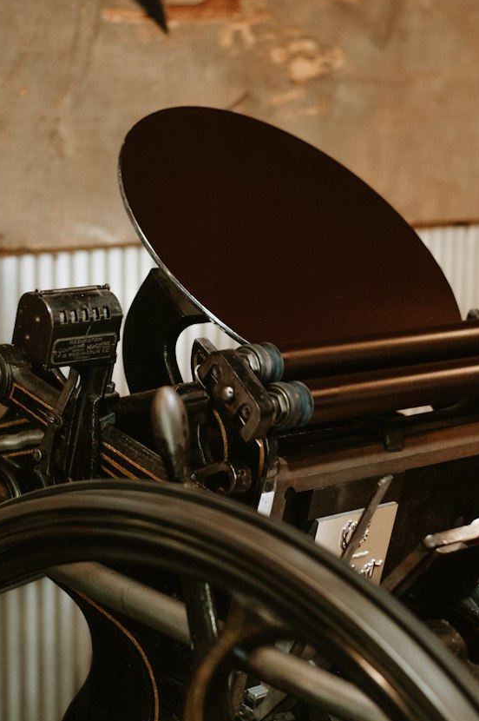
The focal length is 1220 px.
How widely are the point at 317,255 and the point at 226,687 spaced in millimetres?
780

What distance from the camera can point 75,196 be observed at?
228 centimetres

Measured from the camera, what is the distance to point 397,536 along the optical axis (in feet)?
5.12

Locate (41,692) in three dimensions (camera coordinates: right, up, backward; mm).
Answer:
(-375, -629, -2326)

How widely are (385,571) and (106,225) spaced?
1008 millimetres

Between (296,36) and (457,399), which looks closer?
(457,399)

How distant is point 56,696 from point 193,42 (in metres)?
1.29

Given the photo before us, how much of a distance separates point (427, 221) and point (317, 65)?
472 mm

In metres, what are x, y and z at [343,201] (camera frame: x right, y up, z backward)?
(0.15, 0.23, -1.80)

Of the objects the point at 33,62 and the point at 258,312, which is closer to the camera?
the point at 258,312

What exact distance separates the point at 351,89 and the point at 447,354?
4.19 feet

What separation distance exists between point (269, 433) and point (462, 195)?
1691 millimetres

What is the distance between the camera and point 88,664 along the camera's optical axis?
7.83 ft

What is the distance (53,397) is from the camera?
4.90 ft

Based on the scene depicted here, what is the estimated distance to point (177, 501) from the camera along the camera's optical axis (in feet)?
3.45

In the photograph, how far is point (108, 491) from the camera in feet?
3.61

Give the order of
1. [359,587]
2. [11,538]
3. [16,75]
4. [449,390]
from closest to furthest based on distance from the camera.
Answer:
[359,587]
[11,538]
[449,390]
[16,75]

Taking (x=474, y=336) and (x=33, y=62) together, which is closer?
(x=474, y=336)

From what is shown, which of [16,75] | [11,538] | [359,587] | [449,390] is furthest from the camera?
[16,75]

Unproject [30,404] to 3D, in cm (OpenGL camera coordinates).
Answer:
(-26, -5, -152)

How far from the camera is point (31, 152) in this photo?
2210 millimetres

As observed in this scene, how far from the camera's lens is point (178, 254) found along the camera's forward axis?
1492 mm

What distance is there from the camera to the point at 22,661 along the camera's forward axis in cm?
229
